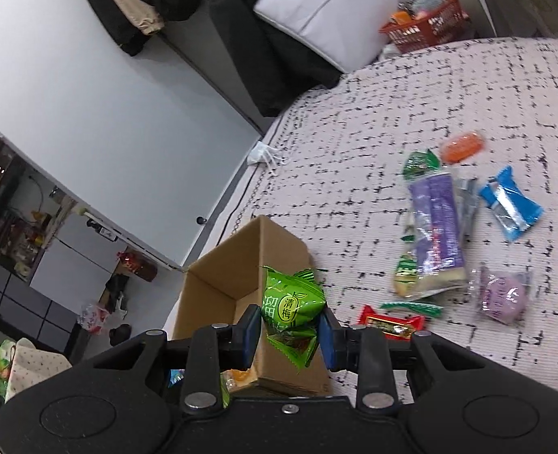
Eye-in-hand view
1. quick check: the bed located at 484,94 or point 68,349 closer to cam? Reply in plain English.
the bed located at 484,94
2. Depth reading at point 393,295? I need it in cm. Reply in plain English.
27.4 centimeters, roughly.
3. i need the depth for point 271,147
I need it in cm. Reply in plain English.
Point 271,147 sits about 63.8 centimeters away.
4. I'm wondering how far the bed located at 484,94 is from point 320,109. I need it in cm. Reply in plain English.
It's about 32.5 centimeters.
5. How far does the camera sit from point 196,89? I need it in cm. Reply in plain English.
151.2 centimeters, roughly.
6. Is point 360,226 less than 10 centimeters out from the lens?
no
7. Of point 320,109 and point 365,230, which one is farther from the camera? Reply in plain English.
Point 320,109, I'd say.
